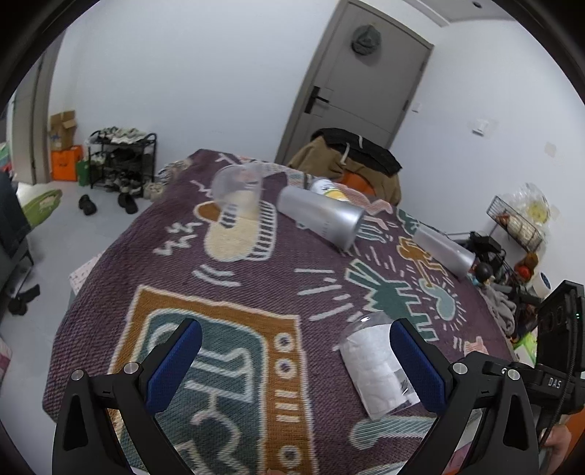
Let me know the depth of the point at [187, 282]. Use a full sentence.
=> The point at [187, 282] lies at roughly 23.3 cm from the camera.
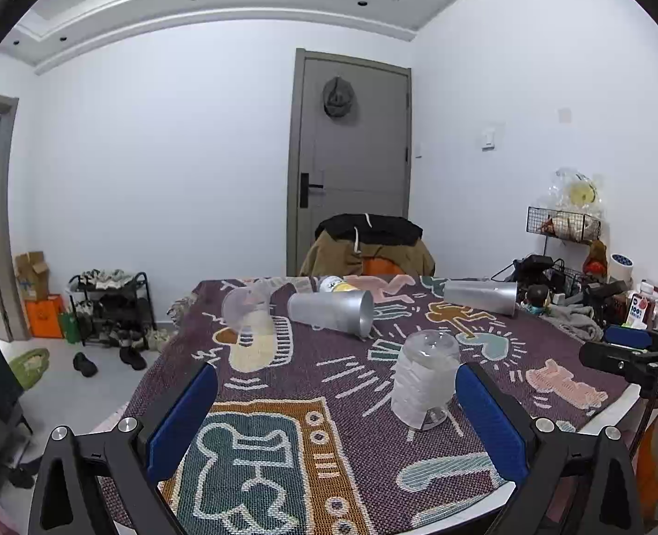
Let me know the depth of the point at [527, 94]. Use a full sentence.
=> The point at [527, 94] lies at roughly 85.4 cm from the camera.
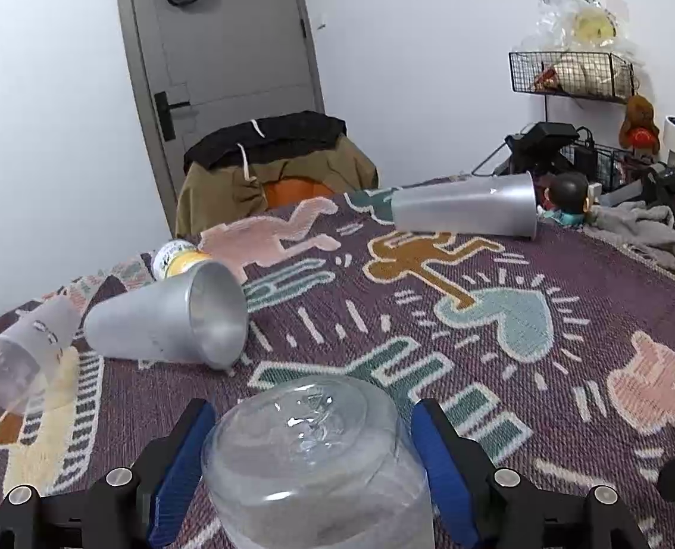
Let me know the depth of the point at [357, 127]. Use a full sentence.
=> The point at [357, 127] lies at roughly 156.1 cm from the camera.
